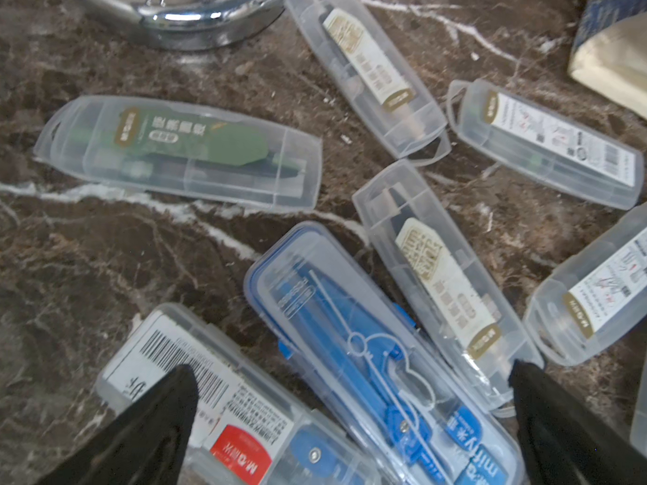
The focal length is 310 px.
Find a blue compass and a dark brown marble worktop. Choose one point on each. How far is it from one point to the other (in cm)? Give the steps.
Blue compass: at (373, 360), depth ≈ 15.0 cm
Dark brown marble worktop: at (3, 287), depth ≈ 14.4 cm
Difference across the image ≈ 17.4 cm
Depth difference = 15.0 - 14.4 = 0.6 cm
Straight-line distance = √(difference across the image² + depth difference²) = √(17.4² + 0.6²) = 17.4 cm
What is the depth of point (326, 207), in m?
0.18
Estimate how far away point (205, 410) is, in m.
0.13
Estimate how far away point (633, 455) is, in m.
0.06
